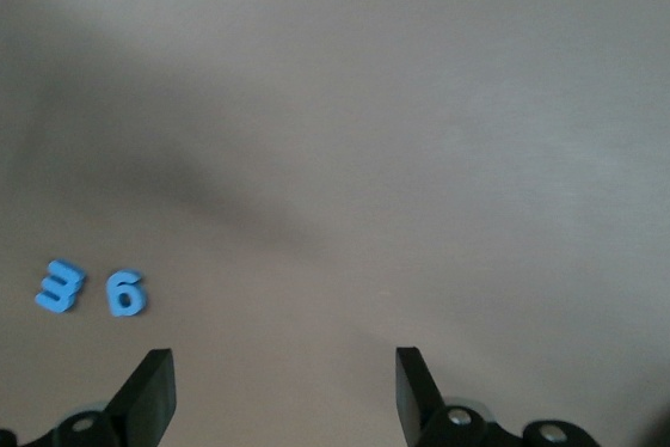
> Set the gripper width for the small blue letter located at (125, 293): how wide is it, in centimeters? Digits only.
2.6
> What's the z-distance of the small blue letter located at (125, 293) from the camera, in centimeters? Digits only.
33.2
